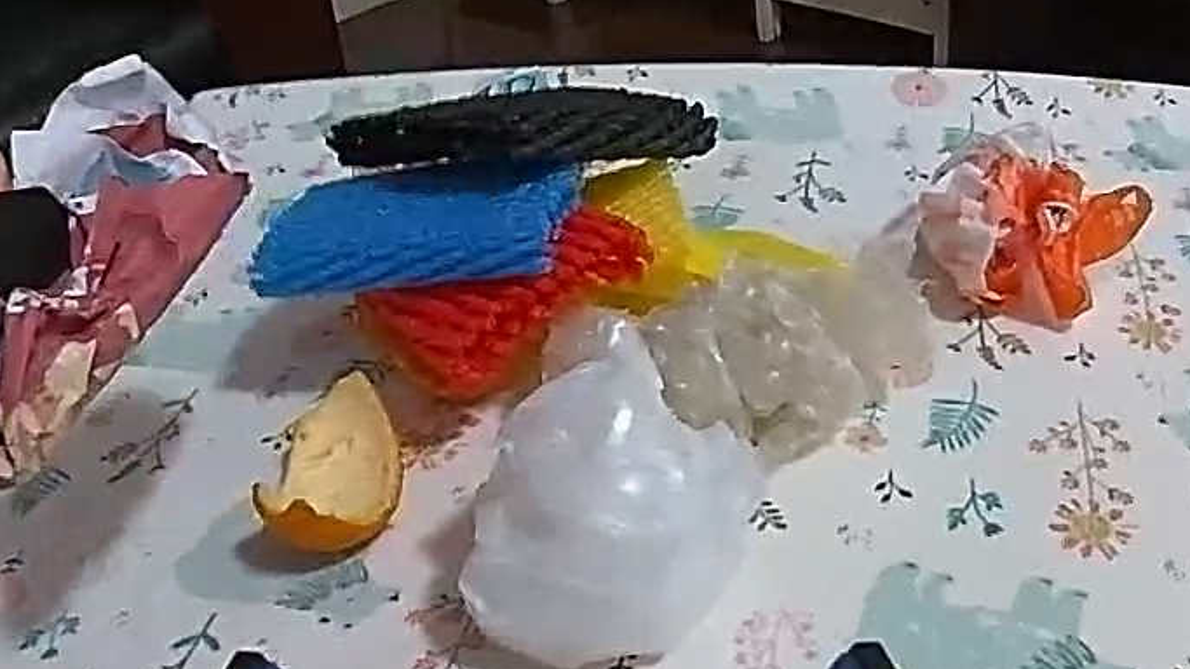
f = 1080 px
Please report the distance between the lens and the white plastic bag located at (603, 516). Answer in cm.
20
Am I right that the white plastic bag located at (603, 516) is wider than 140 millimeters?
no
